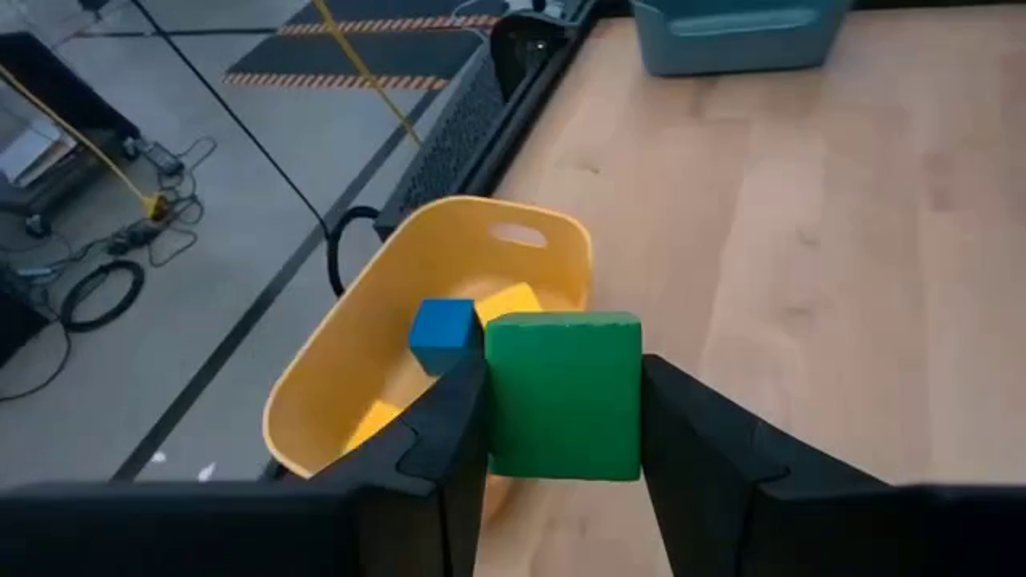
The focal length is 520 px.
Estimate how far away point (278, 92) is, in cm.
242.4
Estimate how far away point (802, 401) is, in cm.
22.8
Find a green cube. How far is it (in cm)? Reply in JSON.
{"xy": [563, 398], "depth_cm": 9.4}
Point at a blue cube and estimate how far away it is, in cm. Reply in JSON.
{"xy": [441, 327], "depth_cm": 25.5}
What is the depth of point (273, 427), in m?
0.206
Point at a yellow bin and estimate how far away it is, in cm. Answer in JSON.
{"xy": [372, 361], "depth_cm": 26.2}
